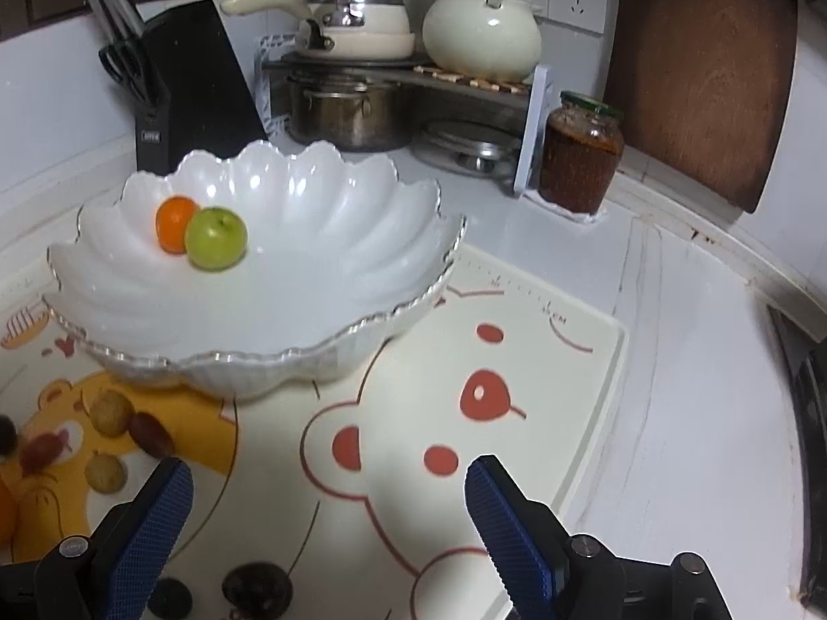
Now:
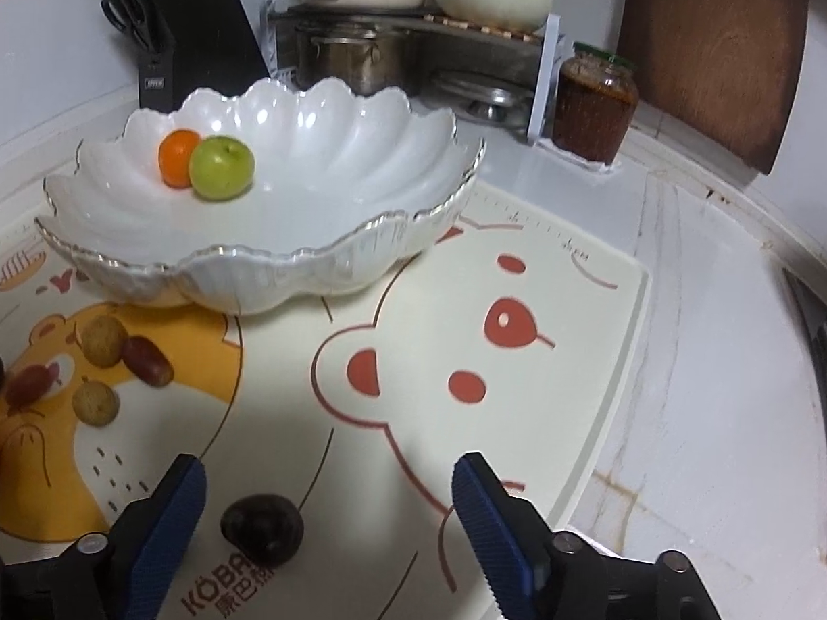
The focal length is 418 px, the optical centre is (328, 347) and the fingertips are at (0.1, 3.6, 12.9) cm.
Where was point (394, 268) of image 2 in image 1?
[378, 348]
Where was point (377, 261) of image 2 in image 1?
[359, 354]
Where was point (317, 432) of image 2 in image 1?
[305, 504]
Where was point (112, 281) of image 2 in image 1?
[117, 368]
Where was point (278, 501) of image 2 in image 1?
[271, 568]
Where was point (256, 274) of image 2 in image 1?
[249, 373]
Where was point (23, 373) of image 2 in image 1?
[35, 440]
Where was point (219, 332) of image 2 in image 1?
[216, 408]
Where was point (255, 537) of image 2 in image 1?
[252, 599]
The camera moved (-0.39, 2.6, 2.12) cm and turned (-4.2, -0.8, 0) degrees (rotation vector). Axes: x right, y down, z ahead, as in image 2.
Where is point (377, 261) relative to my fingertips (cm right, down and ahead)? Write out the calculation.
In image 1: (359, 354)
Lens distortion: small
With the camera's turn undone = (359, 354) rotated by (4.2, 0.8, 0) degrees = (365, 323)
Disparity in y = 323 - 261 = 62 px
Pixels from centre = 323 - 347 = -24 px
Depth = (focal length · move down - pixels from centre · move ahead) / disparity = (418 · 2.6 - (-24) · 2.12) / 62 = (1086.8 - (-50.88)) / 62 = 1137.68 / 62 = 18.3 cm
Right of the camera = (x - centre x) · depth / focal length = (377 - 328) · 18.3 / 418 = 2.1 cm
Down from the camera = (y - centre y) · depth / focal length = (261 - 347) · 18.3 / 418 = -3.8 cm
Offset = (right, down, depth) - fingertips = (2.1, -3.8, 18.3) - (0.1, 3.6, 12.9) = (2.0, -7.4, 5.4) cm
Would closing now pinch that exact spot? no
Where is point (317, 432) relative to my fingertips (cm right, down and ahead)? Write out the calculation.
In image 1: (305, 504)
Lens distortion: too large to triangulate
Depth by eye ≈ 18.0 cm
Right of the camera = (x - centre x) · depth / focal length = (317 - 328) · 18.0 / 418 = -0.5 cm
Down from the camera = (y - centre y) · depth / focal length = (432 - 347) · 18.0 / 418 = 3.7 cm
Offset = (right, down, depth) - fingertips = (-0.5, 3.7, 18.0) - (0.1, 3.6, 12.9) = (-0.6, 0.1, 5.1) cm
Would closing now pinch that exact spot? no
